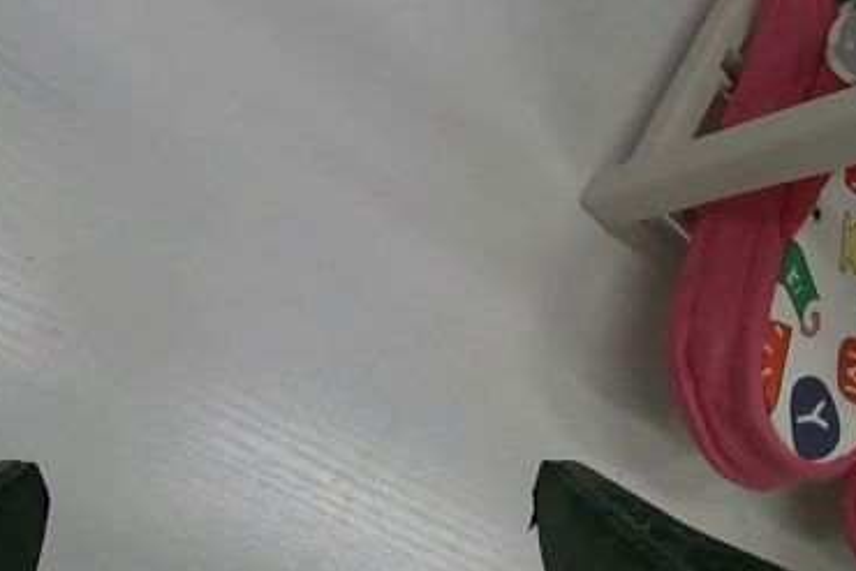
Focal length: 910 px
Would you agree or disagree that, from the camera's view, the flip-flop @ (792, 310) is not on the gripper's right? disagree
If x were measured leftward from the right edge, which of the flip-flop @ (792, 310) and the image centre would have the higher x, the object or the centre? the centre
